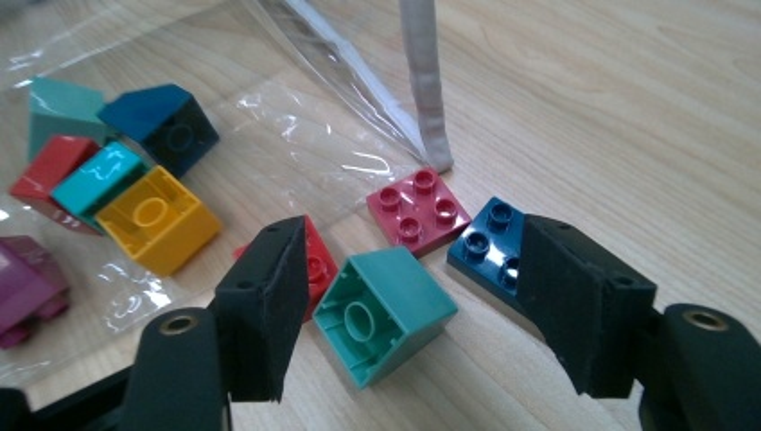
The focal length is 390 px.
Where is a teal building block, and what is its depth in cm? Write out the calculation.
Location: (384, 311)
Edge pixels: (332, 346), (424, 271)
Size in the image = sqrt((424 - 332)**2 + (346 - 271)**2) = 119 px
Actual size ~ 4.1 cm
Distance from the camera = focal length * actual size / size in the image = 390 * 4.1 / 119 = 13.4 cm
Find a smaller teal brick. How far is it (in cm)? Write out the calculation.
Location: (104, 176)
Edge pixels: (73, 213), (127, 147)
Size in the image = sqrt((127 - 73)**2 + (213 - 147)**2) = 85 px
Actual size ~ 3.2 cm
Distance from the camera = focal length * actual size / size in the image = 390 * 3.2 / 85 = 14.7 cm
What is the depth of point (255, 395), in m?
0.072
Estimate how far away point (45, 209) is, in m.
0.158
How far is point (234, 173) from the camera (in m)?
0.187
